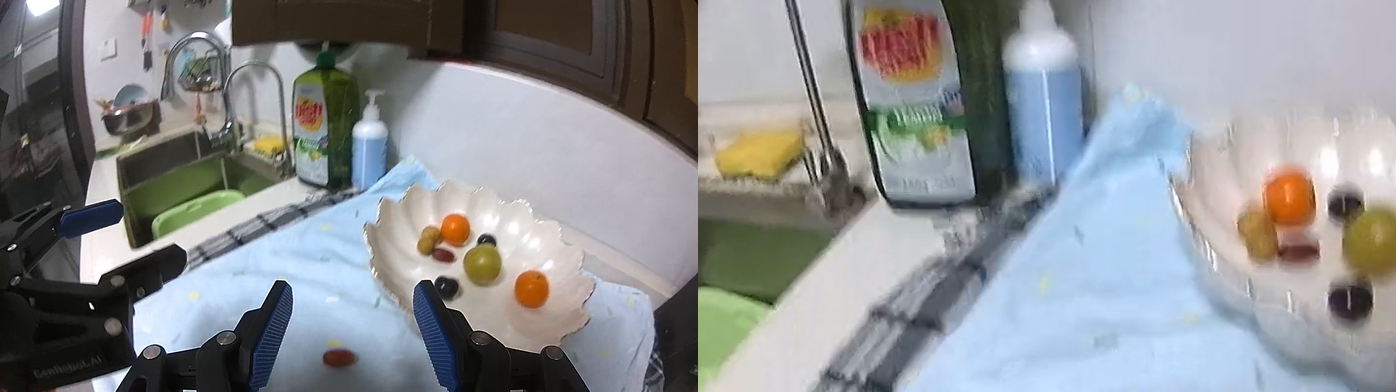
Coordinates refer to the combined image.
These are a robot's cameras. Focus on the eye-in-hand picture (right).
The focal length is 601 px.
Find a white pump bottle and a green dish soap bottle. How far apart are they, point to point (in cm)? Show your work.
White pump bottle: at (1041, 92), depth ≈ 44.3 cm
Green dish soap bottle: at (928, 73), depth ≈ 42.0 cm
Difference across the image ≈ 8.3 cm
Depth difference = 44.3 − 42.0 = 2.3 cm
Distance = √(difference across the image² + depth difference²) = √(8.3² + 2.3²) = 8.6 cm
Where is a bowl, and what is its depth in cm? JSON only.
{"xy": [1216, 257], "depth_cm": 29.2}
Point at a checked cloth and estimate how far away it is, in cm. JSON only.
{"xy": [893, 325], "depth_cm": 37.1}
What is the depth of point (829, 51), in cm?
57.2
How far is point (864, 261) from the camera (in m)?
0.447
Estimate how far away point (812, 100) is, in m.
0.491
